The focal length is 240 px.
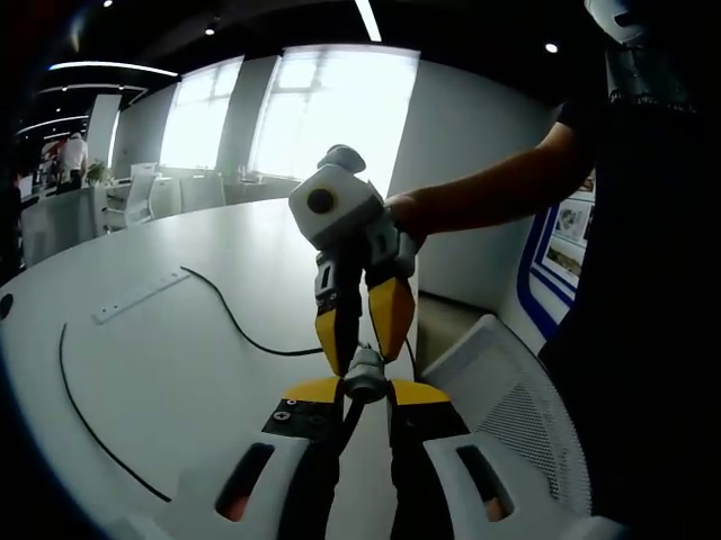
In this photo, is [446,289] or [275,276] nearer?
[275,276]

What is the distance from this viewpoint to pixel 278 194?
2576 mm

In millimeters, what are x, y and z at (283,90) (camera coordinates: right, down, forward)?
(-1017, -2265, 2202)

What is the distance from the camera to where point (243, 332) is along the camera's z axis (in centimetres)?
38.7

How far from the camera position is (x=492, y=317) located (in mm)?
323

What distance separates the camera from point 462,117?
1745 mm

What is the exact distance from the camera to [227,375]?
288 mm

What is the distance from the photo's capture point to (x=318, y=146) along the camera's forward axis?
2.331 metres

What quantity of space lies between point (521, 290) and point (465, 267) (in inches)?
24.08

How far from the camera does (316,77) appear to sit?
204.7 cm

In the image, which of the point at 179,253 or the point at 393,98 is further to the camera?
the point at 393,98

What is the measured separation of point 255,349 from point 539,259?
211.3 cm

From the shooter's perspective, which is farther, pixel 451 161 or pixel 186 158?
pixel 186 158

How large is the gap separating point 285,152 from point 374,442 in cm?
291.0

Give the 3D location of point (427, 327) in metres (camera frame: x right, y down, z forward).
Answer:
(0.556, 0.499, 2.021)

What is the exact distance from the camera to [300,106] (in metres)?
2.222

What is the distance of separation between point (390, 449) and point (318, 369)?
0.567ft
